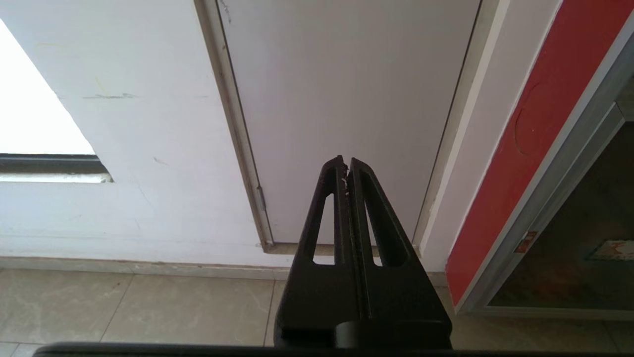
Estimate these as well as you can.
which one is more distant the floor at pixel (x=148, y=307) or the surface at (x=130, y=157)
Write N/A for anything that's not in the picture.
The floor at pixel (x=148, y=307).

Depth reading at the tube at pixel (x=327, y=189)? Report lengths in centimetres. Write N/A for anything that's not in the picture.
N/A

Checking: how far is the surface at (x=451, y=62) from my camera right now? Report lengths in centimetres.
70 cm.

